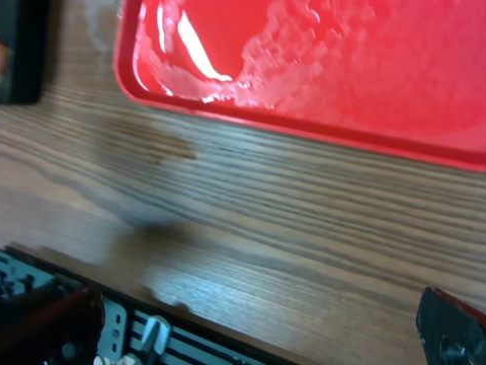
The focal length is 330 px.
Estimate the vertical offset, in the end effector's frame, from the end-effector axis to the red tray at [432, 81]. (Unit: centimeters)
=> 3.4 up
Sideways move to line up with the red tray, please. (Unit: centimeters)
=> 14.0 right
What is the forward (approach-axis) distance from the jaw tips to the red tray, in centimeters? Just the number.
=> 20.6
